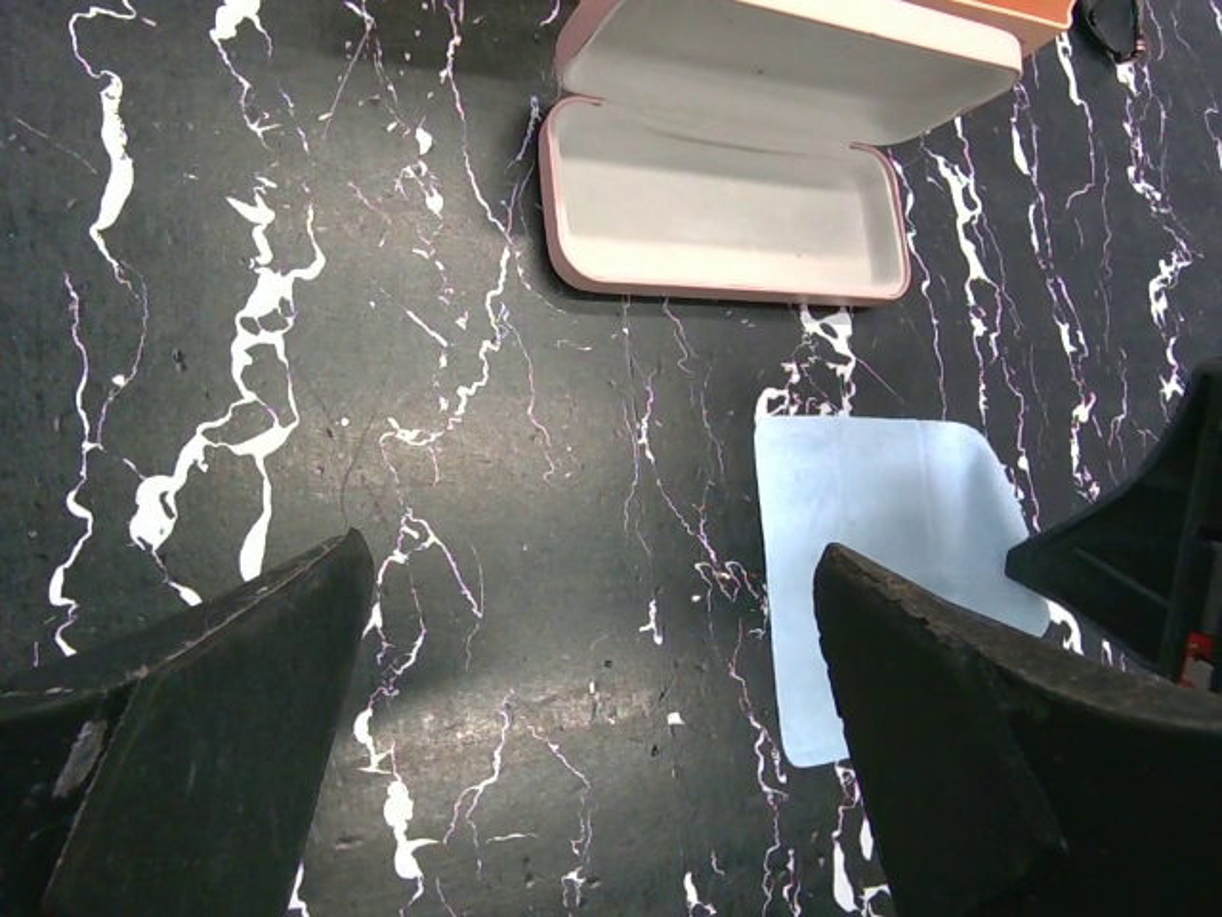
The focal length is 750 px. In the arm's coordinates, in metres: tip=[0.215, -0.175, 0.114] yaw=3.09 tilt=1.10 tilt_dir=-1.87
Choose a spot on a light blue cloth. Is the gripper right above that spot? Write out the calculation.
Light blue cloth: at (909, 491)
Where the gripper would land: (457, 572)
Gap right in the image ≈ 0.196 m
Gap up in the image ≈ 0.038 m
Image right, in the arm's axes = (cos(yaw), sin(yaw)) = (cos(3.09), sin(3.09)) = (-0.999, 0.052)
Image up, in the arm's axes = (-sin(yaw), cos(yaw)) = (-0.052, -0.999)
Move = gap right * image right + gap up * image up = 0.196 * (-0.999, 0.052) + 0.038 * (-0.052, -0.999) = (-0.198, -0.028) m
New position = tip + move = (0.215, -0.175) + (-0.198, -0.028) = (0.017, -0.203) m
Distance to move = sqrt((-0.198)^2 + (-0.028)^2) = 0.200 m
Lined up (within 0.02 m)? 0.200 >= 0.02, so no
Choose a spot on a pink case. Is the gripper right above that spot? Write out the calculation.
Pink case: at (715, 170)
Where the gripper would land: (457, 572)
Gap right in the image ≈ 0.096 m
Gap up in the image ≈ 0.161 m
Image right, in the arm's axes = (cos(yaw), sin(yaw)) = (cos(3.09), sin(3.09)) = (-0.999, 0.052)
Image up, in the arm's axes = (-sin(yaw), cos(yaw)) = (-0.052, -0.999)
Move = gap right * image right + gap up * image up = 0.096 * (-0.999, 0.052) + 0.161 * (-0.052, -0.999) = (-0.104, -0.156) m
New position = tip + move = (0.215, -0.175) + (-0.104, -0.156) = (0.111, -0.331) m
Distance to move = sqrt((-0.104)^2 + (-0.156)^2) = 0.187 m
Lined up (within 0.02 m)? 0.187 >= 0.02, so no
